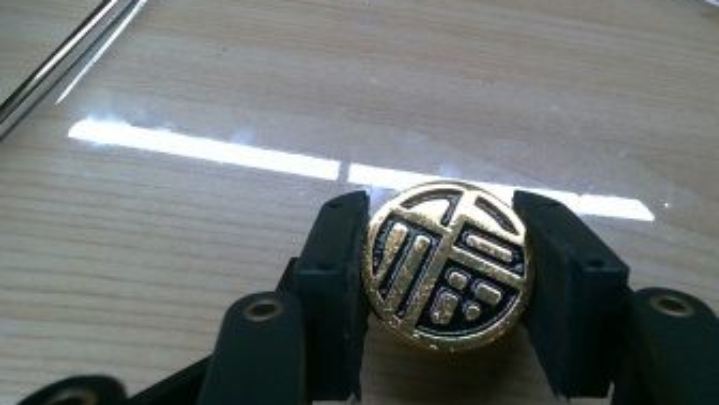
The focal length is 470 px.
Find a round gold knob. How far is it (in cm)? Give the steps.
Pixel: (448, 273)
Endpoints: (447, 183), (447, 350)
Span in pixels = 350 - 183 = 167 px
Actual span ≈ 3.0 cm
Distance from the camera = focal length · actual span / span in pixels = 470 · 3.0 / 167 = 8.4 cm
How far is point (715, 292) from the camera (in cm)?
11.6
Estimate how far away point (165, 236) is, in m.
0.12
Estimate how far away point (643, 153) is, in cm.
13.0
